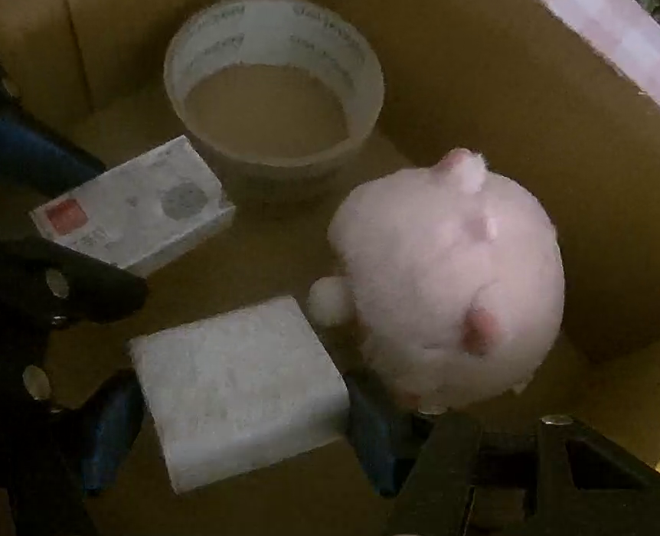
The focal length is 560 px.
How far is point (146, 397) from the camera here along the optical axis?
0.13 meters

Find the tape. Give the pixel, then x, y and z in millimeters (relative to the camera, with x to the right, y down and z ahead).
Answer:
[273, 97], at (-24, -75, 244)

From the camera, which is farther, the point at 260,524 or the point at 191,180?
the point at 260,524

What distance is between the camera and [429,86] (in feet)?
0.67

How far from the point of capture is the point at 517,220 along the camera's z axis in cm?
14.1

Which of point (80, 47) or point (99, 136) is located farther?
point (99, 136)

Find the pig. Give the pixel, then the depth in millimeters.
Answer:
[449,282], 134 millimeters

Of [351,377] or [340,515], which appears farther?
[340,515]

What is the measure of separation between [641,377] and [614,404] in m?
0.01

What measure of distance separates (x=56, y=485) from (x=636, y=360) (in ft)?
0.66

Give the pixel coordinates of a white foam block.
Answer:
(238, 390)

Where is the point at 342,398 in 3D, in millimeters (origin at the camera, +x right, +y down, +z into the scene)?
(3, 31, 133)

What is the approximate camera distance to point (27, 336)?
94 mm

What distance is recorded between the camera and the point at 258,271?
0.709 feet

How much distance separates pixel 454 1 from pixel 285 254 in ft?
0.37

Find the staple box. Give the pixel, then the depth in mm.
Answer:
[135, 214], 157 mm

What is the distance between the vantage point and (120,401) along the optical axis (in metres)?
0.12

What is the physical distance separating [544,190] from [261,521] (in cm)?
15.3

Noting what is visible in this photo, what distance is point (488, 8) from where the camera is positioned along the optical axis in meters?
0.16

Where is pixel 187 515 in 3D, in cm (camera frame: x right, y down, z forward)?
(-4.8, 8.8, 18.5)

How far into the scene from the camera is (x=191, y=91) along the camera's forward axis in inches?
9.21
